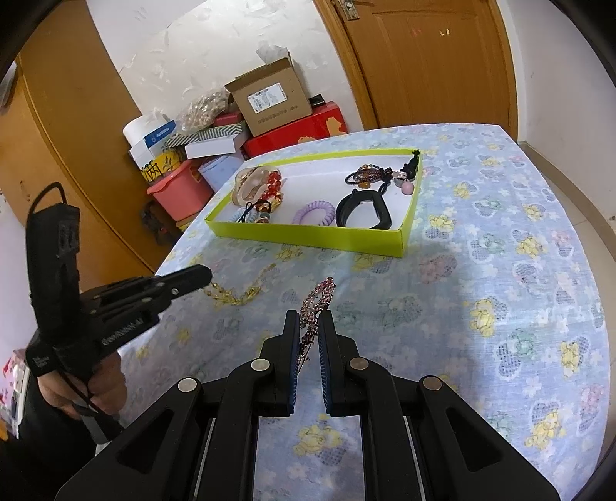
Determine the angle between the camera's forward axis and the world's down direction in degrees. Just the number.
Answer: 49
